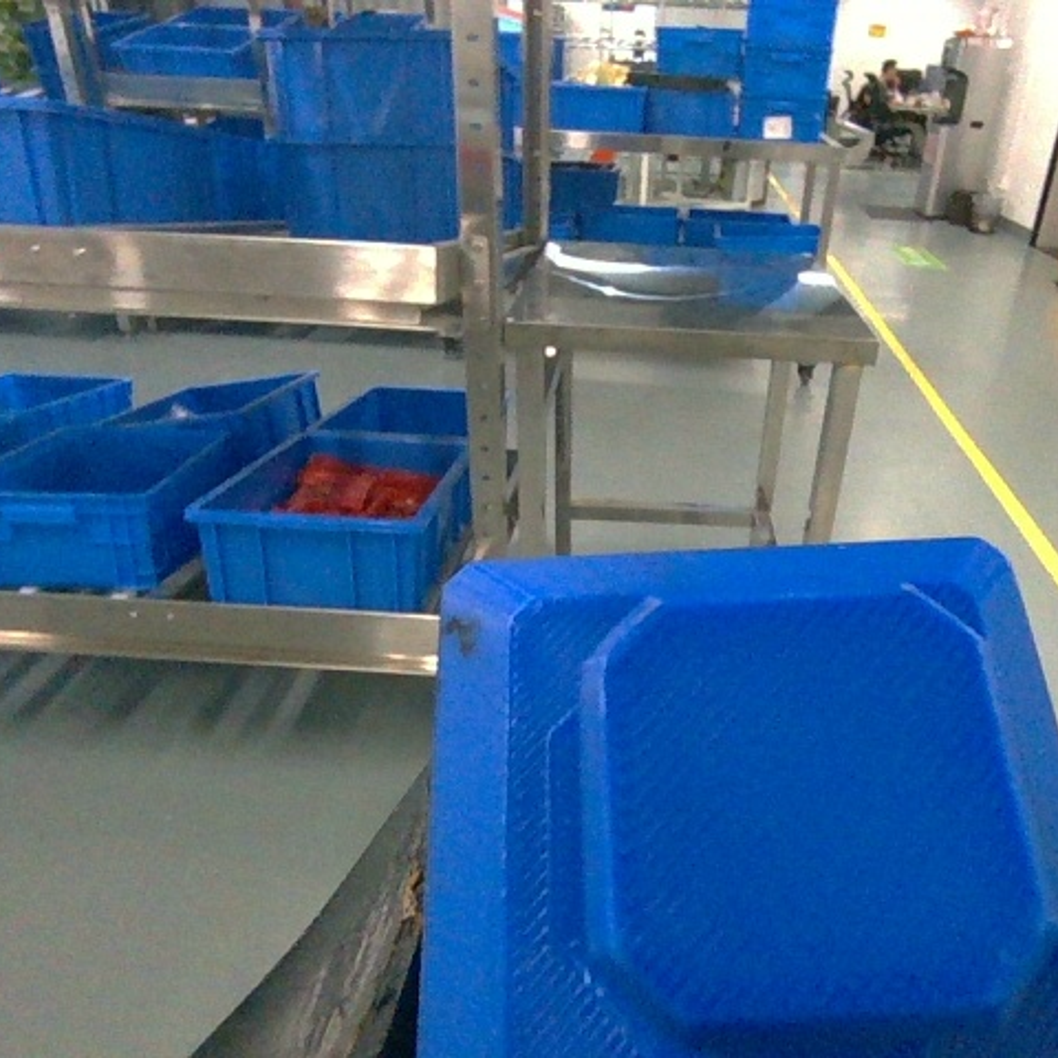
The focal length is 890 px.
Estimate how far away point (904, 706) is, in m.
0.066
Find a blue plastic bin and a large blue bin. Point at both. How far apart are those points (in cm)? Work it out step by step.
Blue plastic bin: at (278, 560), depth ≈ 133.0 cm
Large blue bin: at (78, 508), depth ≈ 135.8 cm
Offset in the image plane ≈ 33.0 cm
Depth offset = 135.8 − 133.0 = 2.8 cm
Total distance = √(offset in the image plane² + depth offset²) = √(33.0² + 2.8²) = 33.1 cm
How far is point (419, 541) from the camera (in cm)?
132.3
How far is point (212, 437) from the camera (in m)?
1.736
